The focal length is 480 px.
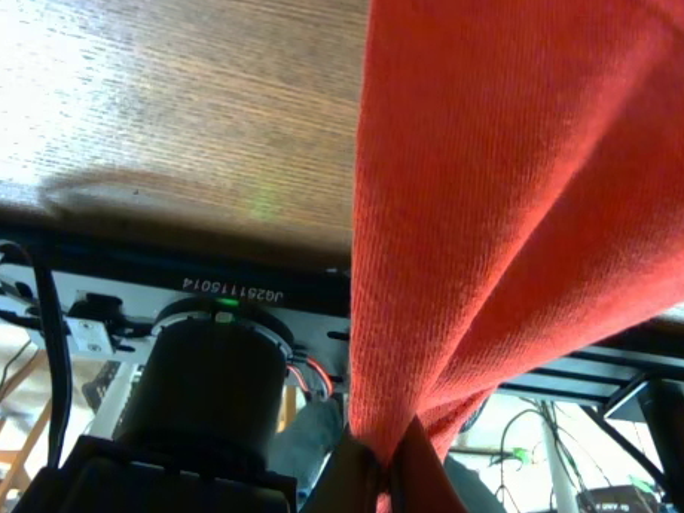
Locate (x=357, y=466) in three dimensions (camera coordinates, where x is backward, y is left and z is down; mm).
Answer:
(-69, -2, 30)

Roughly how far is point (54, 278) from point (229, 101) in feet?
0.394

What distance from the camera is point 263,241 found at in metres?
0.234

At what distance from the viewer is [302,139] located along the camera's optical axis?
0.626 feet

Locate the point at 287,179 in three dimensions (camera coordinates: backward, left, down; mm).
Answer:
(-206, 22, -32)

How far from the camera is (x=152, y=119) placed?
7.59 inches

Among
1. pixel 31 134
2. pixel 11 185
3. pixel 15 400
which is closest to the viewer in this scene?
pixel 31 134

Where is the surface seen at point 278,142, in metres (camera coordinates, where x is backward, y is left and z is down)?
(-0.193, 0.024, -0.045)

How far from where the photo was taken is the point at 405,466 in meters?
0.068

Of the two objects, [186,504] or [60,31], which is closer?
[186,504]

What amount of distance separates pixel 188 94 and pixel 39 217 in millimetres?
109

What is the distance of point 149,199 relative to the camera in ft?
0.732

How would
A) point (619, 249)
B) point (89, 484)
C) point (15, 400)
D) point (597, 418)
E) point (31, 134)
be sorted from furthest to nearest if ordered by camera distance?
point (15, 400)
point (597, 418)
point (31, 134)
point (619, 249)
point (89, 484)

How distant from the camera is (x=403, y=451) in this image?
0.073 metres

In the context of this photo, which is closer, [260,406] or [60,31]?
[60,31]

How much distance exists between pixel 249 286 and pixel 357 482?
165 millimetres

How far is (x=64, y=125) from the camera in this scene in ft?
0.654

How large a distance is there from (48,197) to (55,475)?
132 millimetres

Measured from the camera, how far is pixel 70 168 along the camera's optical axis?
21.5cm

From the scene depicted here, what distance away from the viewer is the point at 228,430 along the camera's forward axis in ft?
0.636

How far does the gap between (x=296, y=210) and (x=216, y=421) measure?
93mm

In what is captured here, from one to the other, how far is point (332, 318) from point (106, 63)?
13.6cm

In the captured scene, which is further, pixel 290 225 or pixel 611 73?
pixel 290 225
